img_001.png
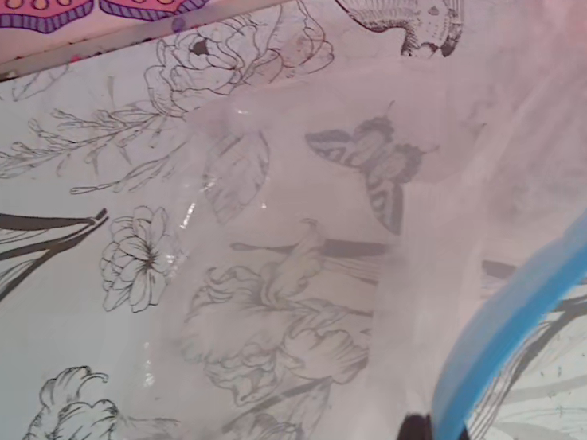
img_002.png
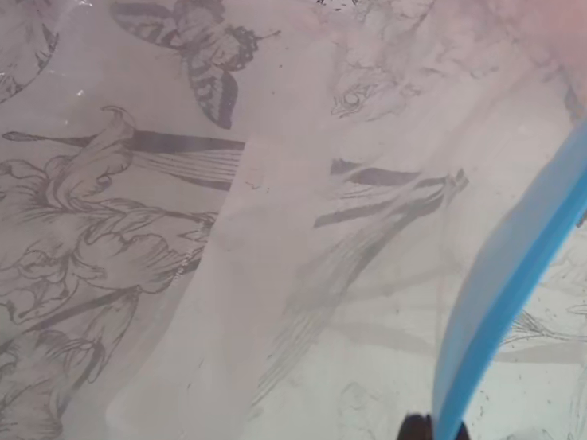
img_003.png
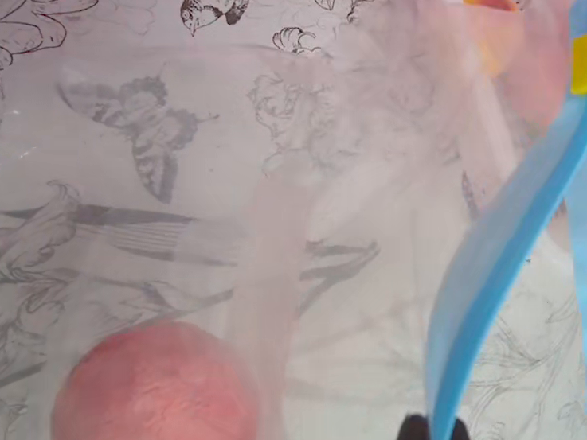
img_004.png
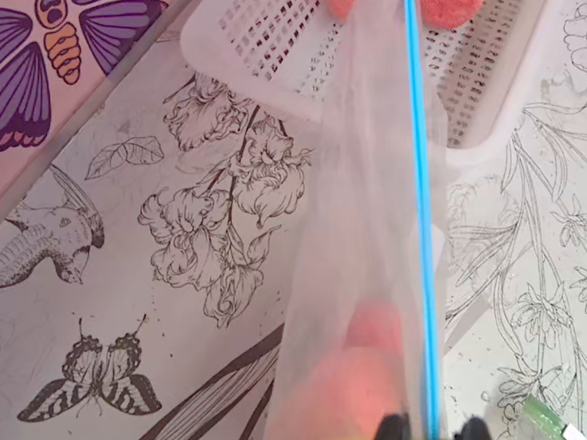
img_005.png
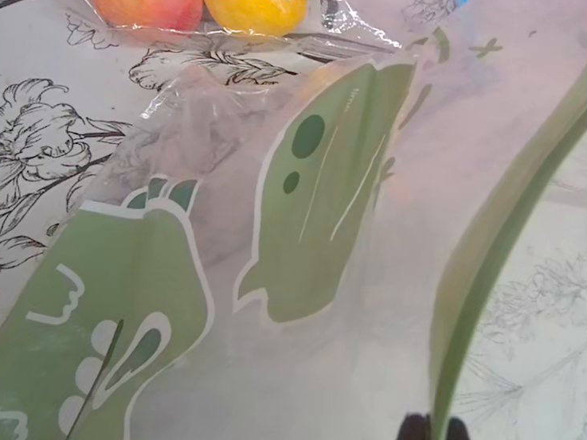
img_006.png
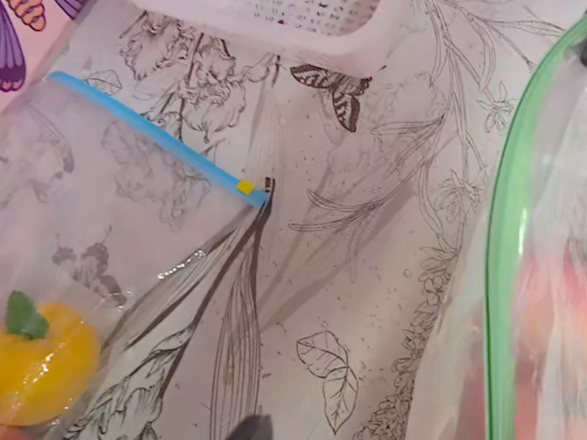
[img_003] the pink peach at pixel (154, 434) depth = 275 millimetres
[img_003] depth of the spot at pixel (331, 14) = 439 millimetres
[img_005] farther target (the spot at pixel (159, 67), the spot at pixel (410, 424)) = The spot at pixel (159, 67)
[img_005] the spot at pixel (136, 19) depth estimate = 380 millimetres
